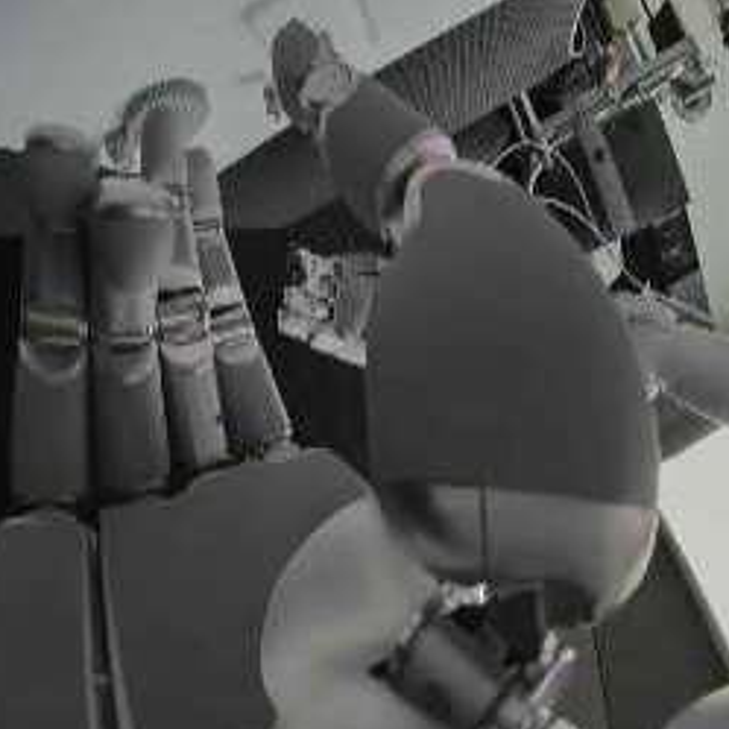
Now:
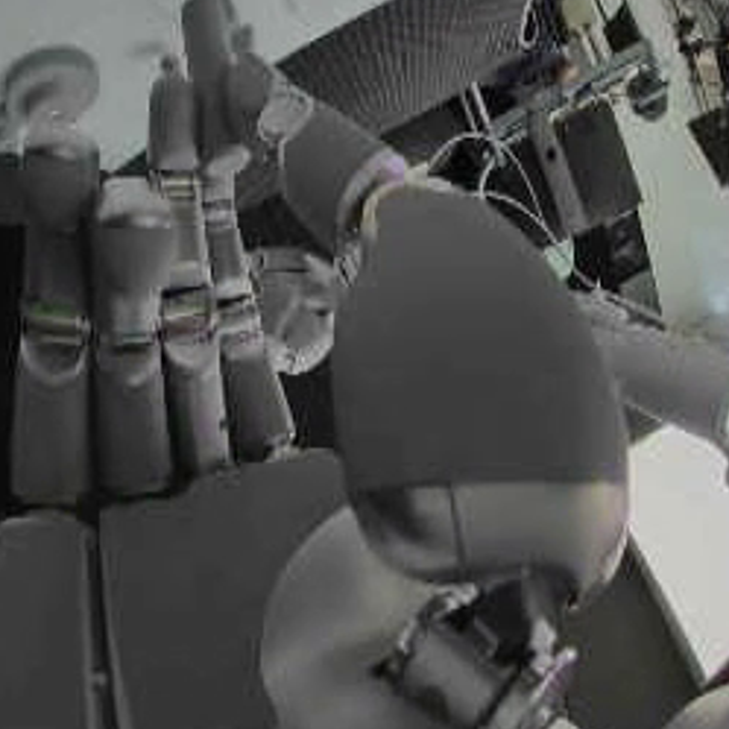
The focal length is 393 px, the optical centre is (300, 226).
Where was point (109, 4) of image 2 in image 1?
[225, 42]
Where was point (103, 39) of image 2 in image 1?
[216, 72]
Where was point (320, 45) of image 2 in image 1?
[395, 66]
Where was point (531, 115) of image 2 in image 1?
[579, 116]
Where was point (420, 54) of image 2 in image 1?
[478, 69]
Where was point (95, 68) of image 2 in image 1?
[206, 96]
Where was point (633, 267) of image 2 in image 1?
[683, 268]
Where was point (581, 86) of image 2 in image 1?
[627, 85]
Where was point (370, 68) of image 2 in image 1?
[433, 85]
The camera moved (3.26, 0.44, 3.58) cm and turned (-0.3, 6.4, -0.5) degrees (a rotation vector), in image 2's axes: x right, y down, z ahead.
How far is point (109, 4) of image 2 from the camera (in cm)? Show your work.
Match in image 1: (225, 42)
Lens distortion: too large to triangulate
Depth: about 18.4 cm
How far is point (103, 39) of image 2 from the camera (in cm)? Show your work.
Match in image 1: (216, 72)
Lens distortion: too large to triangulate
Depth: about 20.6 cm
